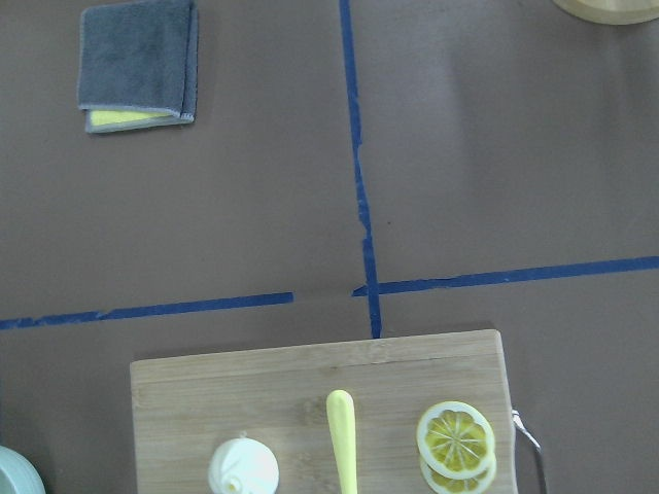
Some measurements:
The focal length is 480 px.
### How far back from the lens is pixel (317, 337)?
approximately 426 mm

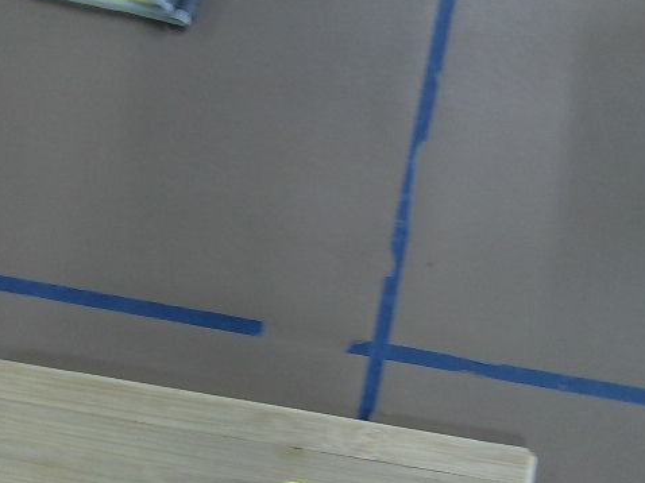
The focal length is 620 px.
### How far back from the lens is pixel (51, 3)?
approximately 399 mm

